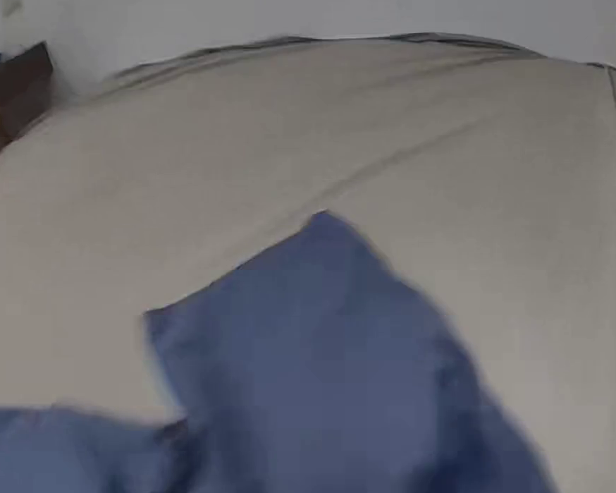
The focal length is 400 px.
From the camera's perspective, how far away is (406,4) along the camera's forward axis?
83.2 cm

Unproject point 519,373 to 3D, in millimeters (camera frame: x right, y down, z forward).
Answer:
(117, 69, 192)

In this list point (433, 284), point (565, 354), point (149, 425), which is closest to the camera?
point (565, 354)

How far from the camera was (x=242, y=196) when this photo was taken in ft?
1.323

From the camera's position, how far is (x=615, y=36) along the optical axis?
2.122ft

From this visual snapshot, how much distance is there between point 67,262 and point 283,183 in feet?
0.811

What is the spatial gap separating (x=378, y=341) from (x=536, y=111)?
433mm

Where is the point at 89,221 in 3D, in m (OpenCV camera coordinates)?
(-0.266, -0.039, 0.452)

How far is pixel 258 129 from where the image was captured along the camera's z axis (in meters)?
0.540

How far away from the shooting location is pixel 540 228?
0.926 feet

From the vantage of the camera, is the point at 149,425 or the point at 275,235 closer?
the point at 149,425

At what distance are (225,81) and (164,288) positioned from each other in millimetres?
614

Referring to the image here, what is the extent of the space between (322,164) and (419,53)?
500 millimetres

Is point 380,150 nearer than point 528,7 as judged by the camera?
Yes

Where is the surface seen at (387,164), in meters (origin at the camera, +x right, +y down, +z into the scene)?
(0.078, -0.085, 0.401)

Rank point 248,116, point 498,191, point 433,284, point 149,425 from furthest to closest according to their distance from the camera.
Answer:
point 248,116 → point 498,191 → point 433,284 → point 149,425

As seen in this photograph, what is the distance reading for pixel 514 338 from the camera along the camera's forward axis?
211 mm

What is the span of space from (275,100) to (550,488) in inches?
24.70

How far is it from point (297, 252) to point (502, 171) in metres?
0.215

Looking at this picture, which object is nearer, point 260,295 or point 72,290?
point 260,295

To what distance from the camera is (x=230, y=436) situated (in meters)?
0.217

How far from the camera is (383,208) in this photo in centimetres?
33.9

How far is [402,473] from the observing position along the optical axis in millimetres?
165
